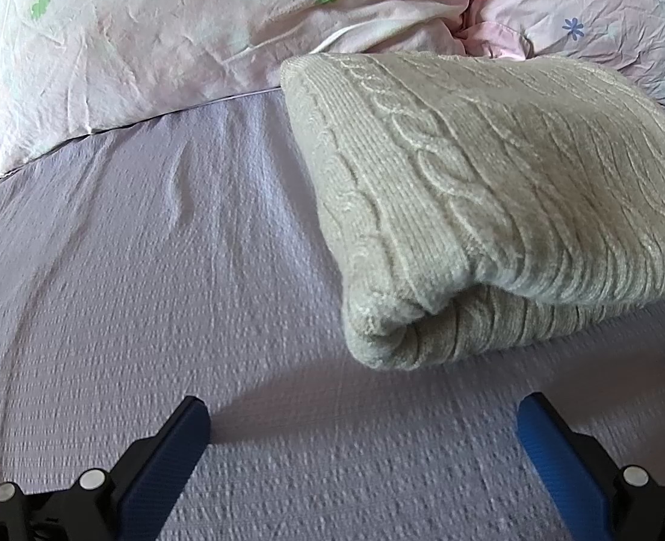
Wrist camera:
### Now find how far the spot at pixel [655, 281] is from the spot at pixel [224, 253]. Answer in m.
0.171 m

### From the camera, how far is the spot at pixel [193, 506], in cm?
8.9 cm

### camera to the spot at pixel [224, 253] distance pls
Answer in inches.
6.1 in

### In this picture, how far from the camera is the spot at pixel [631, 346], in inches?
4.5 in

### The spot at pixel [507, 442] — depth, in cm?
9.7 cm

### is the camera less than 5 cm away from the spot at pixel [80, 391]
no

